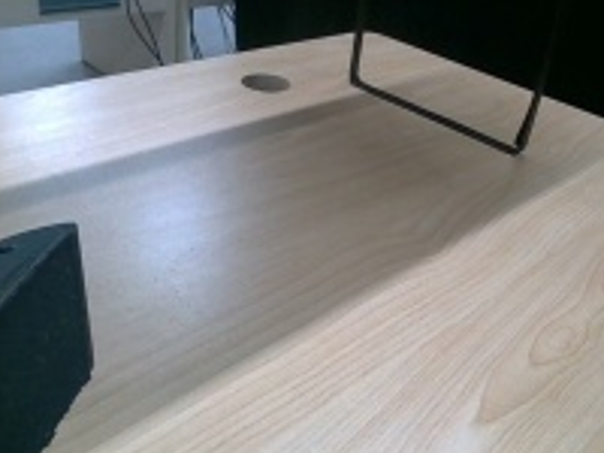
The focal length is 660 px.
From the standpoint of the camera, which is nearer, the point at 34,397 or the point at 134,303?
the point at 34,397

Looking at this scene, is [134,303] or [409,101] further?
[409,101]

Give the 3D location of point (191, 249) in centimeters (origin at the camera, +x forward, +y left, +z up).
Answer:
(48.9, 8.1, -1.6)

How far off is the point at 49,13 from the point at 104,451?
163.8cm

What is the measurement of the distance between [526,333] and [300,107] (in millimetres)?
422

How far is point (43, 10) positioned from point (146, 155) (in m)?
1.295

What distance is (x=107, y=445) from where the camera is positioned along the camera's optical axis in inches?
13.02

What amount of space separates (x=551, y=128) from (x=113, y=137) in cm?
49.4

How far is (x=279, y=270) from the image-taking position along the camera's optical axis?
0.474m

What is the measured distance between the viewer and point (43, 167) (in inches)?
22.89

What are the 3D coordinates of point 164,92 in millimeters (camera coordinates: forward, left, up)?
(769, 160, 158)

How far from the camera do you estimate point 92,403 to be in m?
0.354

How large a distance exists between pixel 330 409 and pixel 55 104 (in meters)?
0.506

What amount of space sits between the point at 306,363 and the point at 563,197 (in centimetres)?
34.2

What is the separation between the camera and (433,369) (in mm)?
394

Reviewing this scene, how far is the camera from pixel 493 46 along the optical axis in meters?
1.254

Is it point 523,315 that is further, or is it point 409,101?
point 409,101

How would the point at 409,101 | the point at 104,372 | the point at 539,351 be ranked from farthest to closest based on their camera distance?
the point at 409,101 > the point at 539,351 > the point at 104,372

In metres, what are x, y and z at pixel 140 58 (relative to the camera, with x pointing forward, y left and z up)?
(2.157, 0.529, 0.552)

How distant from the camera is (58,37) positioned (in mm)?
2743

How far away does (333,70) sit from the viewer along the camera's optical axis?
2.915 feet

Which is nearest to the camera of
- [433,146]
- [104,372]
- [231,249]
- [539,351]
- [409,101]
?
[104,372]

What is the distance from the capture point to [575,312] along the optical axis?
0.453 meters
